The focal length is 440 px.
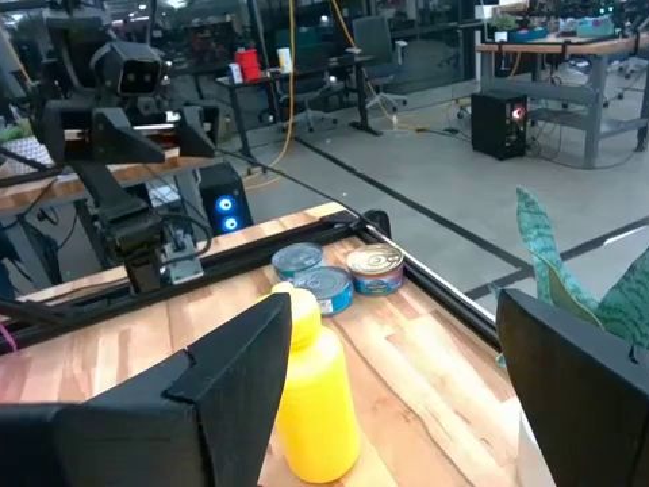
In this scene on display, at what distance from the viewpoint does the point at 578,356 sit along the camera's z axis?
0.071 m

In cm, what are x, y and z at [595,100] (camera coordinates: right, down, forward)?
(192.7, -101.5, 294.9)

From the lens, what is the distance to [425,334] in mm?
557

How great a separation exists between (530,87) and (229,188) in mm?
2533

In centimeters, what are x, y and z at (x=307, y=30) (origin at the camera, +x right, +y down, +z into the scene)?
(-16.6, -220.3, 456.4)

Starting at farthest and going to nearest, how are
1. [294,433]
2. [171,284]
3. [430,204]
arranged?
[430,204] → [171,284] → [294,433]

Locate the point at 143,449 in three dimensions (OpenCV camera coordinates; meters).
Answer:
(-0.019, 0.021, 0.047)

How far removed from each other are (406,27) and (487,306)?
4.212 meters

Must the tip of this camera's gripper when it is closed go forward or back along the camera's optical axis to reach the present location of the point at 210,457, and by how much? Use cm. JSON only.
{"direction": "back", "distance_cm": 4.5}

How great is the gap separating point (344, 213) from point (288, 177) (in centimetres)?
286.6

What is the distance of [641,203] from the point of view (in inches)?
98.08

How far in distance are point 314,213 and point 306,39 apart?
13.656ft

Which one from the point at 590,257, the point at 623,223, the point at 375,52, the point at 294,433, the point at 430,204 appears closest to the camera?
the point at 294,433

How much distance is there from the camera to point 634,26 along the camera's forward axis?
9.317 ft

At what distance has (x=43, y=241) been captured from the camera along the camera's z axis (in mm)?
1729

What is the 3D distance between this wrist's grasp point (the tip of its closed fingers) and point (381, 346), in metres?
0.461

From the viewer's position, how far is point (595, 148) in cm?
304.3

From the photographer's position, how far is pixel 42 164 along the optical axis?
65.98 inches

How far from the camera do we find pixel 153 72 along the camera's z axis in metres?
0.493

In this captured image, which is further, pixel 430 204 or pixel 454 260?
pixel 430 204

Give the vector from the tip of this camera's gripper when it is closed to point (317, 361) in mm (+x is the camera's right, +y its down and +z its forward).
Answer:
(-25, 75, 241)

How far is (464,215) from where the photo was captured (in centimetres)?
275.5

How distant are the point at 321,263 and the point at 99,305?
35.7cm

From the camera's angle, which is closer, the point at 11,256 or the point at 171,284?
the point at 171,284

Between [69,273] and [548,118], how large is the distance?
3.404 meters

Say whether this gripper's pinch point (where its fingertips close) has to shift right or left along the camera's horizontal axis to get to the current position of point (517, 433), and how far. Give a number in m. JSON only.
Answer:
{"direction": "right", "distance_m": 0.165}

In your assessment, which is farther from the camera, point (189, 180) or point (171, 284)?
point (189, 180)
